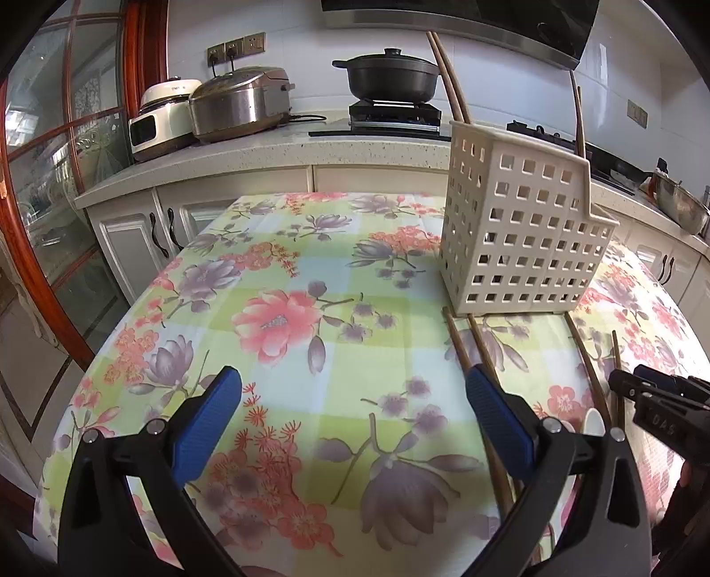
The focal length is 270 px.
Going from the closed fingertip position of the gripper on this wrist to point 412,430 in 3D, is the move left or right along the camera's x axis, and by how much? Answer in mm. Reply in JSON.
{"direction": "right", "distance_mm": 35}

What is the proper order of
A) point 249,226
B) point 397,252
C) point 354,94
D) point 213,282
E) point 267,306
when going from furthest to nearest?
point 354,94
point 249,226
point 397,252
point 213,282
point 267,306

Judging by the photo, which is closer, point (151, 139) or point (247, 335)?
point (247, 335)

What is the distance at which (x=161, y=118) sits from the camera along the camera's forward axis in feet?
1.785

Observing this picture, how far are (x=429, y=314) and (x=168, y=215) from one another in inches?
23.85

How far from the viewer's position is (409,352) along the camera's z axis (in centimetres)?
19.4

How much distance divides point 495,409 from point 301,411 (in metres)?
0.117

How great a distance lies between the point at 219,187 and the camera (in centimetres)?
46.6

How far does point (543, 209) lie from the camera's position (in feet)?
0.488

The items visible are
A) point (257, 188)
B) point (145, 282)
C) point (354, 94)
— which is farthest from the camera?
point (145, 282)

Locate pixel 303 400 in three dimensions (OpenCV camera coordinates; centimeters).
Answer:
(-3.3, 7.0, 16.5)

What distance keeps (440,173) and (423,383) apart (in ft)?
1.170

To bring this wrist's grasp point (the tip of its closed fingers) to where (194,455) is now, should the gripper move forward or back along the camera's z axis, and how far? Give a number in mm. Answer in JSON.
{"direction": "back", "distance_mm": 65}

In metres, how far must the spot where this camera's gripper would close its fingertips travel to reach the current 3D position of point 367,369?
0.057

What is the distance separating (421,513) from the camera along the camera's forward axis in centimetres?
10.7

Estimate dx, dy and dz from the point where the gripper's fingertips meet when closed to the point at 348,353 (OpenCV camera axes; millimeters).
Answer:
(-4, 9, 64)

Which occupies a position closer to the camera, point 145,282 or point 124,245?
point 124,245

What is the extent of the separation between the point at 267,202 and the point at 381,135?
0.238 metres

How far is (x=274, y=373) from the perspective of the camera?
0.591ft

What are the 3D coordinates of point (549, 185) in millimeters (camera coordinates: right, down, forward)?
(129, -70, 137)

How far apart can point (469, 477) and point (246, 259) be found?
0.971ft

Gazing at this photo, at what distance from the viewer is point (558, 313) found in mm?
217

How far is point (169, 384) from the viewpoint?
0.547 ft

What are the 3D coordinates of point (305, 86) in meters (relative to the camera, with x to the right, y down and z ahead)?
(-0.175, -0.744, 0.778)

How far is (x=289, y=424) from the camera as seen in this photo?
0.151 meters

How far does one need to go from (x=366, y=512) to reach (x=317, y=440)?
5.3 centimetres

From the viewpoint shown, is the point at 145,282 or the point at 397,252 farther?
the point at 145,282
